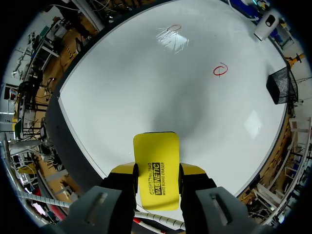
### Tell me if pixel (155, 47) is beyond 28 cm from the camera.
No

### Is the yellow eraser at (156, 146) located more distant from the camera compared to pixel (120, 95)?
No

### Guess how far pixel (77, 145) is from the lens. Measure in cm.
20.0 cm

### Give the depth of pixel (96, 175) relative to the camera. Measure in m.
0.190 m

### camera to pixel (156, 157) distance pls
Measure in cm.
9.4 cm

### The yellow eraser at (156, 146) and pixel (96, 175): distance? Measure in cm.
20.7 cm

